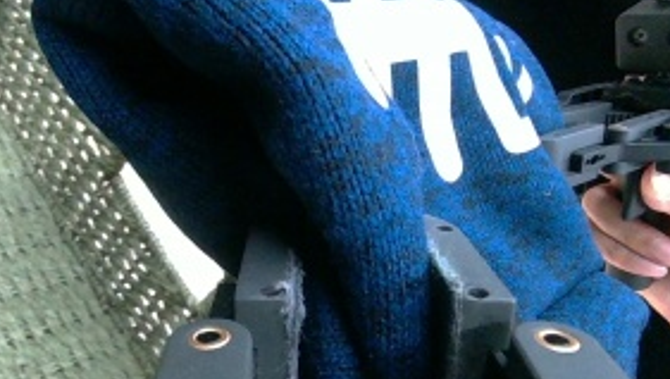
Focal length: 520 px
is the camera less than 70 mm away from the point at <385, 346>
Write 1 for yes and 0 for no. 0
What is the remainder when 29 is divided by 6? Five
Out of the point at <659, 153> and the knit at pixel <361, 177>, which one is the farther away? the point at <659, 153>
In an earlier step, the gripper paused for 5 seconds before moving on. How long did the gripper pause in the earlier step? 5 seconds
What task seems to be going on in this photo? Someone seems to be handling or folding a blue knitted item with hand-held grippers.
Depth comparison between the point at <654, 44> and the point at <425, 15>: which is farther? the point at <654, 44>
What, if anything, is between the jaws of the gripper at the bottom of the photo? A bunched fold of blue knit fabric is between the jaws.
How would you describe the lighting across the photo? Uneven, with bright areas and deep shadows
